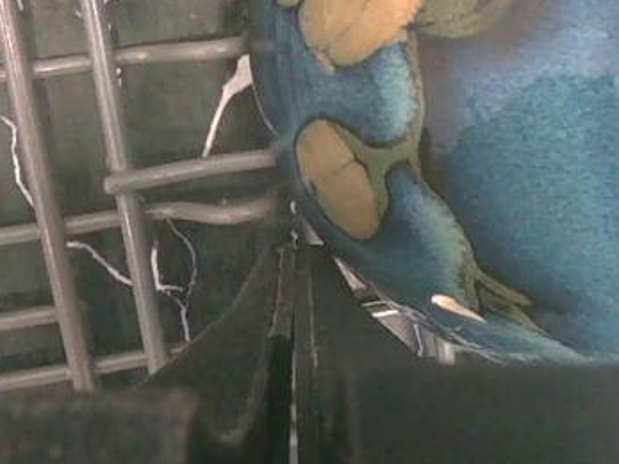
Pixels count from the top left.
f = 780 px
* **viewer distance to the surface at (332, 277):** 5 inches
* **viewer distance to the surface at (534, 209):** 4 inches
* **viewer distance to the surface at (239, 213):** 6 inches
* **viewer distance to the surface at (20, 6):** 5 inches
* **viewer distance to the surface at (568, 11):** 3 inches
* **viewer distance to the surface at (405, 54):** 4 inches
